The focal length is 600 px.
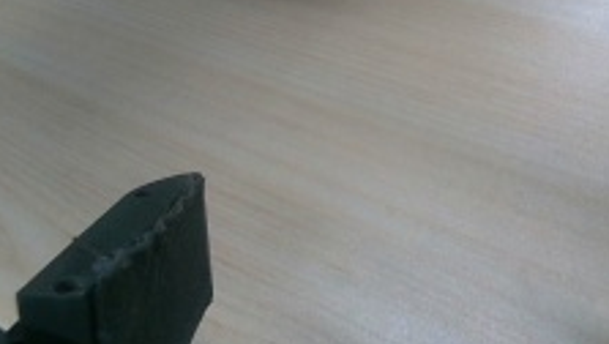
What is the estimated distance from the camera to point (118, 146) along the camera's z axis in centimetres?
16.6

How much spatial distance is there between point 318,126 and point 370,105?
1.5cm

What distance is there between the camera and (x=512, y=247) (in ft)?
0.41

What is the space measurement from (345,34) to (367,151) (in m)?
0.05

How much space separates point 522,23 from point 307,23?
0.211 feet

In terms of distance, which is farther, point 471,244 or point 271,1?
point 271,1

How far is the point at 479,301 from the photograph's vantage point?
119 mm

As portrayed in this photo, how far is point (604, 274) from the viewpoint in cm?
11.7

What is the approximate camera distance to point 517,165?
137mm

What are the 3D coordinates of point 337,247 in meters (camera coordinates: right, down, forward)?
(0.008, 0.017, 0.134)

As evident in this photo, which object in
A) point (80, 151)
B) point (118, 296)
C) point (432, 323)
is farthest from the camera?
point (80, 151)

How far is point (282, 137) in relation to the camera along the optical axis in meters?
0.16

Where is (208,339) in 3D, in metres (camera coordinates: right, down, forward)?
(-0.019, 0.035, 0.127)

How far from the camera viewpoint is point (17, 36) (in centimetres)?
20.5

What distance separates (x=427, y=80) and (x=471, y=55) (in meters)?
0.01

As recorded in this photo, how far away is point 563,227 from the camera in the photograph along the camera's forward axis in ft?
0.41

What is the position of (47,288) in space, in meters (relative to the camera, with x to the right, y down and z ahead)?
(-0.026, 0.012, 0.065)

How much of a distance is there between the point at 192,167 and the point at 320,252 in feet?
0.14

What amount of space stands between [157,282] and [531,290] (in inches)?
3.05

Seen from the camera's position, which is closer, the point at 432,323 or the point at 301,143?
the point at 432,323

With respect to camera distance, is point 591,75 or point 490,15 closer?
point 591,75

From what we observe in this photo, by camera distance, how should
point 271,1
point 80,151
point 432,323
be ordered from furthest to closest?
point 271,1, point 80,151, point 432,323

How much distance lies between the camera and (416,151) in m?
0.14
